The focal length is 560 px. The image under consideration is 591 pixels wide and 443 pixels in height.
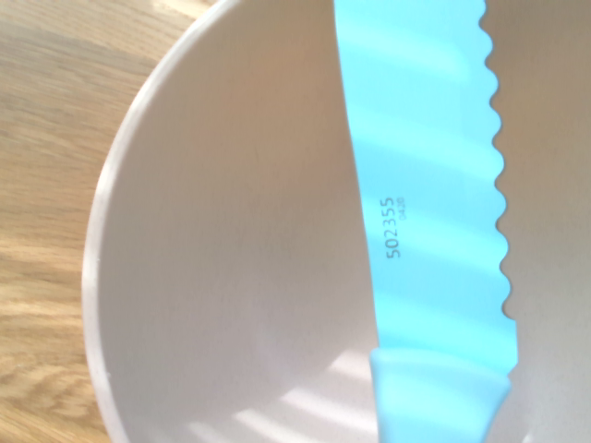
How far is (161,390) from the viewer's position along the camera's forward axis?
6.70 inches

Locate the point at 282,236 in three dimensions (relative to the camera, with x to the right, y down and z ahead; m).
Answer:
(-0.006, 0.008, 0.227)

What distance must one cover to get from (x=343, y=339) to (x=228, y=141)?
0.102 m

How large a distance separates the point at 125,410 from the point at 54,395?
4.25 inches

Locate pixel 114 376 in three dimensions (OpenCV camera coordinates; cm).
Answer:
(-4.9, 4.3, 15.1)

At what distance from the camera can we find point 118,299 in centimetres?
15.7

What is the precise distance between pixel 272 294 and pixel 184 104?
9.3 centimetres

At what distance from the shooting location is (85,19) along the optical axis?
0.246 metres

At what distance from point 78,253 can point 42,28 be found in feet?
0.326

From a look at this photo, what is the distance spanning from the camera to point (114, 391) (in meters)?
0.150

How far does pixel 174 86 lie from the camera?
15.6 cm

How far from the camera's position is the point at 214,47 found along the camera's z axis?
158 millimetres

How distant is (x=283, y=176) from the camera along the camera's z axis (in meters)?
0.219

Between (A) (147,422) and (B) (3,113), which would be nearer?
(A) (147,422)

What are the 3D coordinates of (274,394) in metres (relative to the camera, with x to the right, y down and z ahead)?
(-0.009, 0.069, 0.219)

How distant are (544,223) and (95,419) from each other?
210 millimetres

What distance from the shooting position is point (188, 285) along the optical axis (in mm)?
192

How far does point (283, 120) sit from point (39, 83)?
0.382ft

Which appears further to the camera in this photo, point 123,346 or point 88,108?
point 88,108

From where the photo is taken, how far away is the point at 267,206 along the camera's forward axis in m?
0.220

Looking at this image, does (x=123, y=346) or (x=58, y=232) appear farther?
(x=58, y=232)
